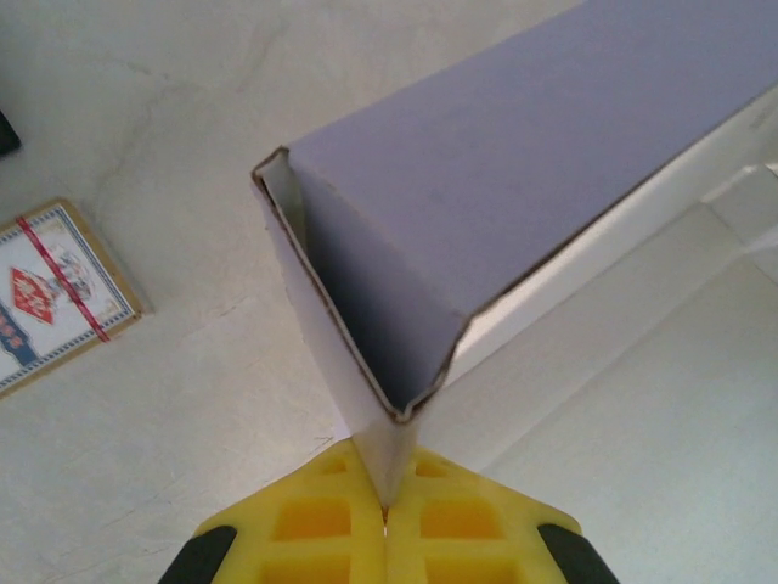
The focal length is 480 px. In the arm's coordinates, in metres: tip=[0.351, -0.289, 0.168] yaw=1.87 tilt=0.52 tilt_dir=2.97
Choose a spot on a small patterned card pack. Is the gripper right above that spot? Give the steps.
Small patterned card pack: at (55, 293)
Spot straight below the gripper: (309, 369)
Error right in the picture ≈ -0.104 m
Error up in the picture ≈ 0.037 m
Picture right, in the arm's axes = (cos(yaw), sin(yaw)) = (cos(1.87), sin(1.87)) = (-0.295, 0.956)
Picture up, in the arm's axes = (-sin(yaw), cos(yaw)) = (-0.956, -0.295)
Move = error right · picture right + error up · picture up = -0.104 · (-0.295, 0.956) + 0.037 · (-0.956, -0.295) = (-0.005, -0.110) m
Target = tip + move = (0.351, -0.289) + (-0.005, -0.110) = (0.346, -0.399) m
Distance to move = √((-0.005)² + (-0.110)²) = 0.110 m
Lined up (within 0.02 m)? 0.110 ≥ 0.02, so no
